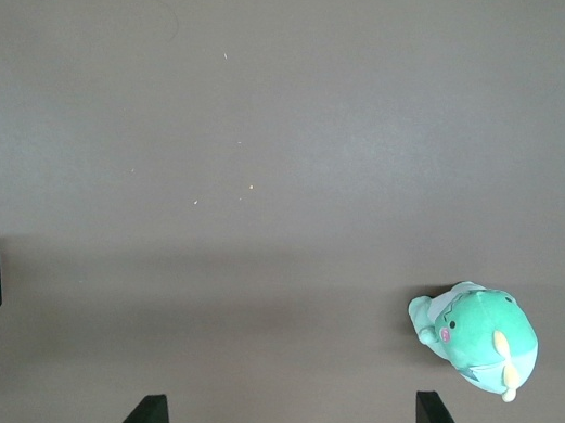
Looking at this frame, how far are the fingertips from the green plush toy (cm)? That's about 32.6 centimeters.
